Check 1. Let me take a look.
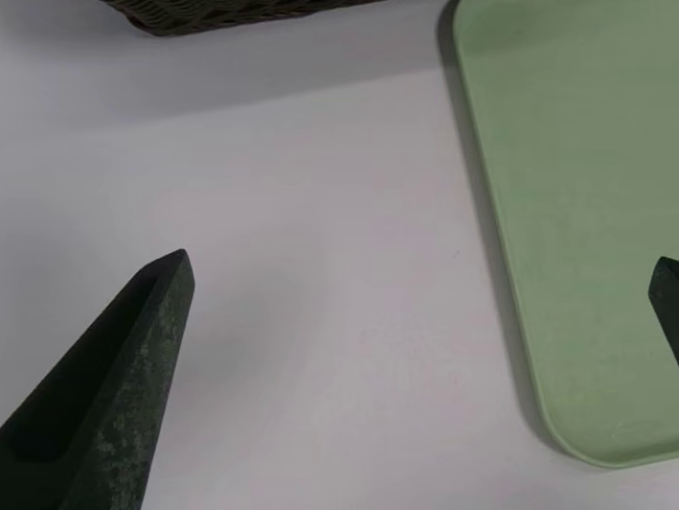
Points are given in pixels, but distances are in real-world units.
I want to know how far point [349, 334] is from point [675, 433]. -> 16.8 centimetres
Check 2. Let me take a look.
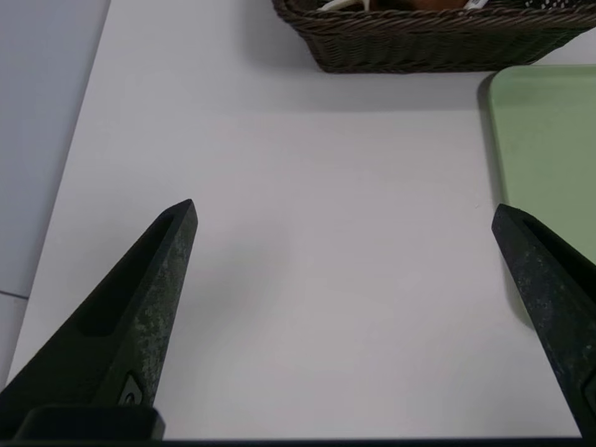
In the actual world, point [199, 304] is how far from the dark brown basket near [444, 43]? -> 31.8 centimetres
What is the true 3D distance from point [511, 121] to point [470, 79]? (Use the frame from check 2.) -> 6.4 centimetres
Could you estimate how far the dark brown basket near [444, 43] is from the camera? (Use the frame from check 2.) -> 35.6 centimetres
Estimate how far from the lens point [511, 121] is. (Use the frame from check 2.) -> 38.2 centimetres
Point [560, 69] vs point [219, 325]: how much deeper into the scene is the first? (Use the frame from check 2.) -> 5.3 centimetres
